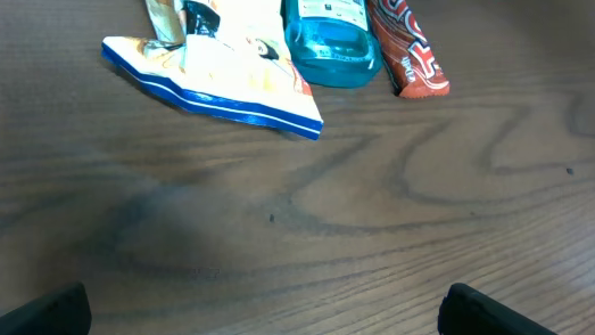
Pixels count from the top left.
In the end effector's frame, the blue mouthwash bottle's up/down displacement from the approach line is 4 centimetres up.
In gripper coordinates, the offset from the fingertips to the snack bag at pixel (216, 68) is 3 centimetres to the left, 3 centimetres up and 16 centimetres forward.
For the fingertips to be even with the blue mouthwash bottle, the arm must advance 21 centimetres.
The left-right offset of the blue mouthwash bottle with respect to the end effector is 5 centimetres to the right.
